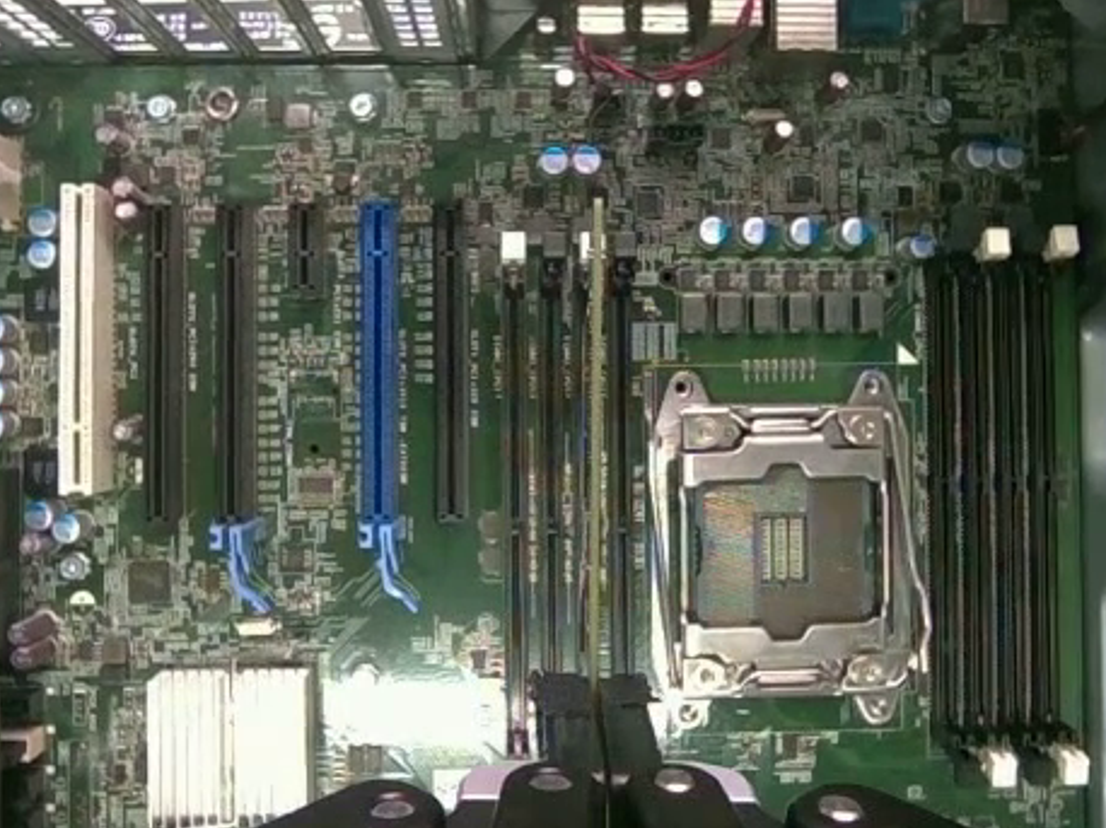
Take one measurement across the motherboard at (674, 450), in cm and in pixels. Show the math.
True span ≈ 31.0 cm
Edge pixels: (22, 476), (1074, 435)
Apparent span = √((1074 - 22)² + (476 - 435)²) = 1053 px
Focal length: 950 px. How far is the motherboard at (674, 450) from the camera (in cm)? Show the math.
Distance = focal length · true span / apparent span = 950 · 31.0 / 1053 = 28.0 cm
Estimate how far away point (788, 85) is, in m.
0.285
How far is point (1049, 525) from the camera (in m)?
0.280
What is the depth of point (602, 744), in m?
0.114
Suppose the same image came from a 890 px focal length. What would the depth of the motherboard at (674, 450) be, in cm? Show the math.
Distance = focal length · true span / apparent span = 890 · 31.0 / 1053 = 26.2 cm
